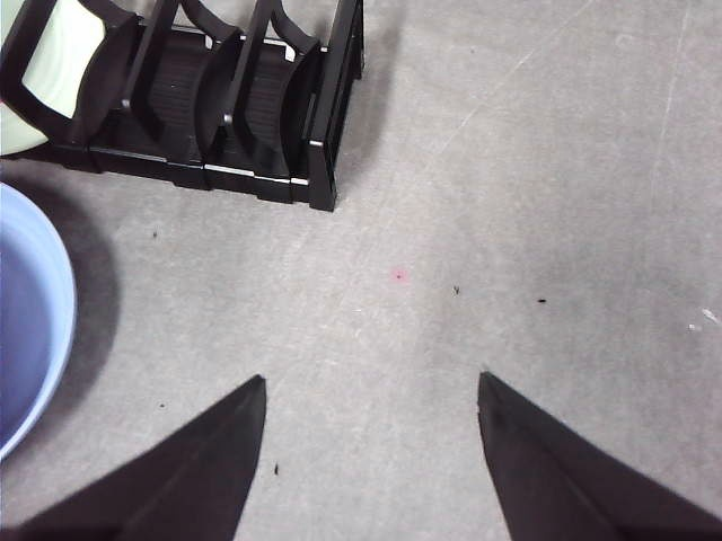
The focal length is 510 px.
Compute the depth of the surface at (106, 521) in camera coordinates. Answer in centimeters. 6.8
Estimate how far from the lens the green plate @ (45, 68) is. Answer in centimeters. 32.2
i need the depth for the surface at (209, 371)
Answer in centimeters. 30.5
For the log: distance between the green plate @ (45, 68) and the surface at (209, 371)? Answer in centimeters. 21.8
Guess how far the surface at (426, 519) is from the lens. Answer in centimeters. 28.1
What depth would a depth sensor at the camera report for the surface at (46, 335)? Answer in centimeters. 29.8
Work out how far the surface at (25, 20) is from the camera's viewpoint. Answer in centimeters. 27.9
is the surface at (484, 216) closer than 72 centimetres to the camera Yes.
